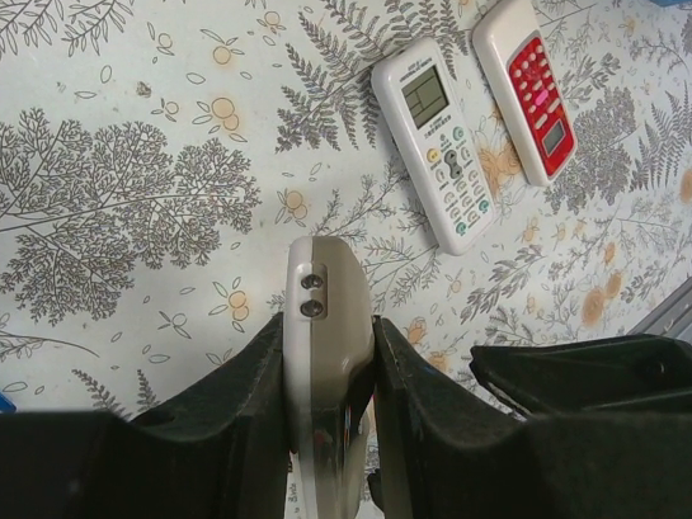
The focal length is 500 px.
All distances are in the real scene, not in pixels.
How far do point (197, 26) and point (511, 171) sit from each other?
0.247 meters

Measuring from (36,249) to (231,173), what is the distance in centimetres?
9.2

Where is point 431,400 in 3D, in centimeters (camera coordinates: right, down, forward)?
(1.4, 2.4, 8.3)

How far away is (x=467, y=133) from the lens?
31.0 cm

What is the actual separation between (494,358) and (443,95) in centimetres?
18.6

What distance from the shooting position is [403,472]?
7.2cm

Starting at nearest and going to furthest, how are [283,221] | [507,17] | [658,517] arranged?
[658,517]
[283,221]
[507,17]

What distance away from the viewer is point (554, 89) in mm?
362

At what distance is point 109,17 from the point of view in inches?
8.02

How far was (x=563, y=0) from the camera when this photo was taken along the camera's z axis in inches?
14.92

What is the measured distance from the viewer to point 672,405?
6.33 inches

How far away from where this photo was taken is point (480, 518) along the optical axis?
0.046 m

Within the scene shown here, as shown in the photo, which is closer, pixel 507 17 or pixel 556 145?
pixel 507 17

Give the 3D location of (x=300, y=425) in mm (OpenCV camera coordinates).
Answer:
(-11, 39, 116)

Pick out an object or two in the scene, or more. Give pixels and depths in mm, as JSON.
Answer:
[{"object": "beige remote", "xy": [326, 325], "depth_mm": 112}, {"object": "slim white remote control", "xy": [433, 146], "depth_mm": 294}, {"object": "red-faced remote", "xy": [531, 93], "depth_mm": 347}]

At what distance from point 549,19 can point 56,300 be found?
0.375 metres

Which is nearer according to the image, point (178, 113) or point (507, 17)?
point (178, 113)

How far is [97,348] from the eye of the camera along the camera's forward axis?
8.73 inches
